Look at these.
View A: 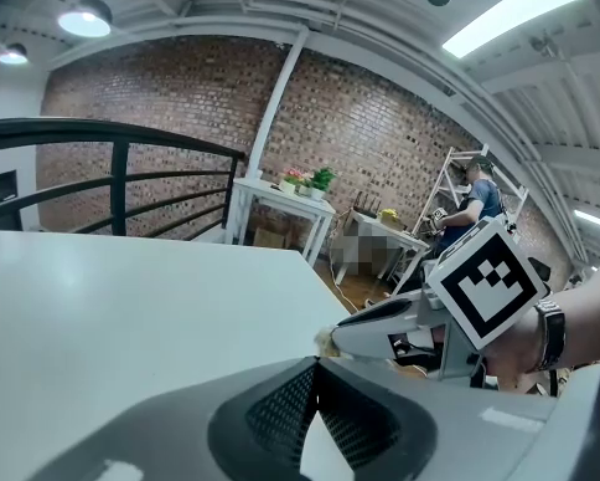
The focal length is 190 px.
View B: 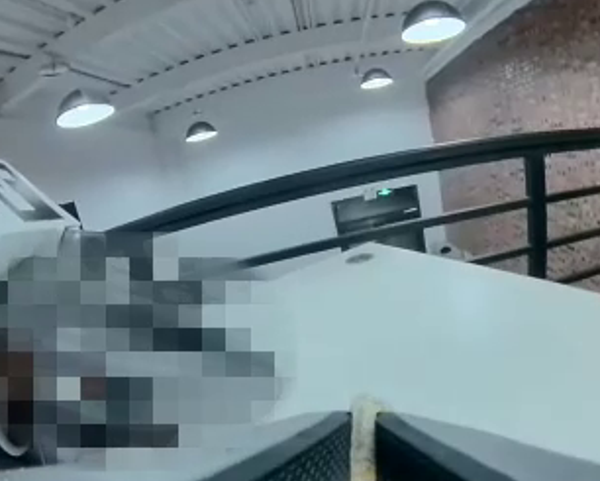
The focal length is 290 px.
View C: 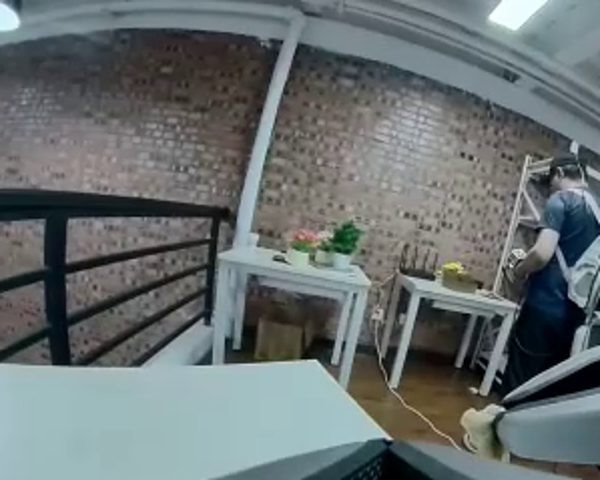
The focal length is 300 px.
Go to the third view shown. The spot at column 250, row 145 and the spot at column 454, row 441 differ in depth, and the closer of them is the spot at column 454, row 441.
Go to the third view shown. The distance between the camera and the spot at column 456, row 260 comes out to 2.34 m.
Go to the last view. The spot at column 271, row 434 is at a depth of 0.33 m.
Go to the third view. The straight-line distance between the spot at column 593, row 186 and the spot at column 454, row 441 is 2.25 m.
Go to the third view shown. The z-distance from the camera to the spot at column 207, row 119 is 2.50 m.
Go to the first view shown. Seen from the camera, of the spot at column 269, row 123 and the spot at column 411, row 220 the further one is the spot at column 411, row 220.
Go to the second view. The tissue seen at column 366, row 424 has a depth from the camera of 0.10 m.
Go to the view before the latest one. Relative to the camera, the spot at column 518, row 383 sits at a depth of 0.21 m.
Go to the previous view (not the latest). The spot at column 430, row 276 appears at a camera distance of 0.49 m.
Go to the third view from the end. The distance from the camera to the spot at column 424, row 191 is 2.16 m.
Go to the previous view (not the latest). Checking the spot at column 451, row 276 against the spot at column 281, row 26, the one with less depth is the spot at column 451, row 276.
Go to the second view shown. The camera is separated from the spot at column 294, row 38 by 3.93 m.
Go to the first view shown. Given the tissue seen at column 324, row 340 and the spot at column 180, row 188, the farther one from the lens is the spot at column 180, row 188.
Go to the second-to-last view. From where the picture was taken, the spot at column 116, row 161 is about 5.15 m away.
